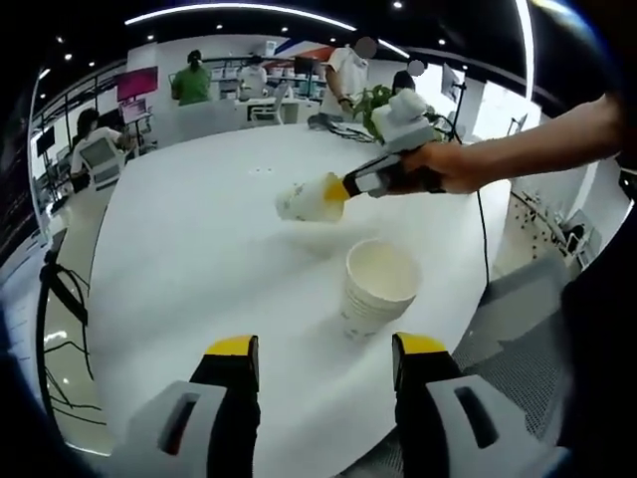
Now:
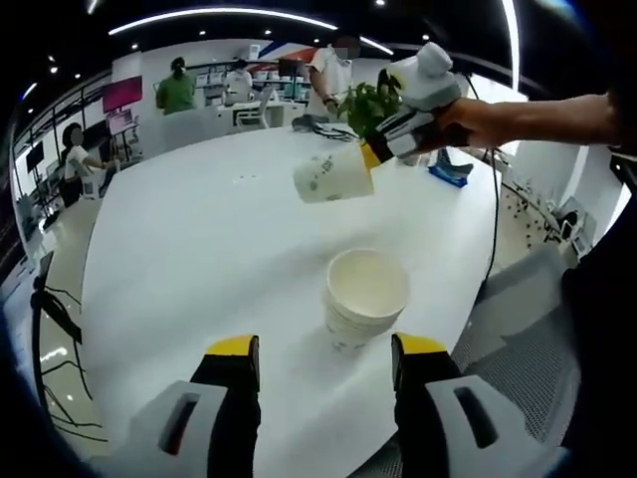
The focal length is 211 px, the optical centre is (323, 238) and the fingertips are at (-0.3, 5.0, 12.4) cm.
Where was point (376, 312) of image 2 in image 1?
[391, 296]
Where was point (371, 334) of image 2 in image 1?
[384, 320]
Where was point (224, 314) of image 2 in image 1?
[233, 302]
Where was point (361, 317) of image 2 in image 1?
[377, 300]
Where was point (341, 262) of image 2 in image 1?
[359, 250]
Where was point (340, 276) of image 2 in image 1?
[360, 262]
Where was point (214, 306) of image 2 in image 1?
[223, 294]
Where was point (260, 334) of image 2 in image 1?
[262, 330]
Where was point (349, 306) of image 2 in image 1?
[368, 289]
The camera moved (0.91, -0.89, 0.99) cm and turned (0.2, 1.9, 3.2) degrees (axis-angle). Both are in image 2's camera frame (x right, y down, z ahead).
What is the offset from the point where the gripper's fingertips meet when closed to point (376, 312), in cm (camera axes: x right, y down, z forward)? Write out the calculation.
In image 1: (391, 296)
Lens distortion: too large to triangulate
Estimated depth ≈ 15.8 cm
Right of the camera ≈ 4.3 cm
Down from the camera ≈ 5.9 cm
Offset = (right, down, depth) − fingertips = (4.3, 5.9, 15.8) − (-0.3, 5.0, 12.4) = (4.6, 0.9, 3.4) cm
Between the fingers? no
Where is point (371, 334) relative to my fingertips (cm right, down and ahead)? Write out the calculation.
In image 1: (384, 320)
Lens distortion: too large to triangulate
Estimated depth ≈ 16.9 cm
Right of the camera ≈ 4.3 cm
Down from the camera ≈ 8.5 cm
Offset = (right, down, depth) − fingertips = (4.3, 8.5, 16.9) − (-0.3, 5.0, 12.4) = (4.6, 3.5, 4.5) cm
Between the fingers? no
